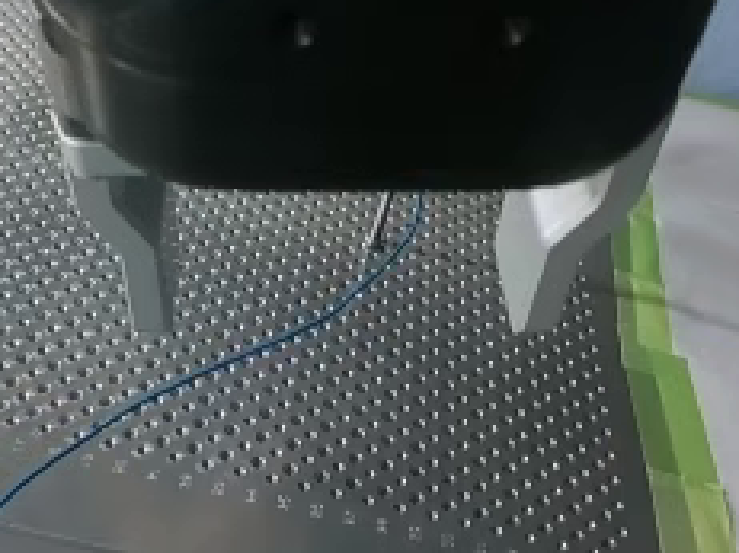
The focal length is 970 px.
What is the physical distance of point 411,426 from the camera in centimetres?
64.2

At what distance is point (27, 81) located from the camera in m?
0.823

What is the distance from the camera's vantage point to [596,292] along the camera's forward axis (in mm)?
797

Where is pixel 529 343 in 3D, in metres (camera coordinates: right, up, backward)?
(0.117, -0.049, -0.731)

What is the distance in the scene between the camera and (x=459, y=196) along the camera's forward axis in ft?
2.789

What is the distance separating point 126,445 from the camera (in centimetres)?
57.2

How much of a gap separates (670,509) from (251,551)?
0.911 ft

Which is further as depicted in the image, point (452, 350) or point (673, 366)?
point (673, 366)

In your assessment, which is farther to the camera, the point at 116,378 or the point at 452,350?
the point at 452,350

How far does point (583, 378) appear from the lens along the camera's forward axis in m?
0.718

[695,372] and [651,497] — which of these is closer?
[651,497]

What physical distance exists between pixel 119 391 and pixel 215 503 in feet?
0.325

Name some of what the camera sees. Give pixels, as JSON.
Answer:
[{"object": "cable", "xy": [222, 366]}]

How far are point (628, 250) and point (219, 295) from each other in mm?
365

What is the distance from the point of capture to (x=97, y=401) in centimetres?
59.2

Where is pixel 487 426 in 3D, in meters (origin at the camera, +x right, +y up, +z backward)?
(0.078, -0.100, -0.659)

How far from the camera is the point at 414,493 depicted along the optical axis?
0.603 m

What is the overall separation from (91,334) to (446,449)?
9.63 inches
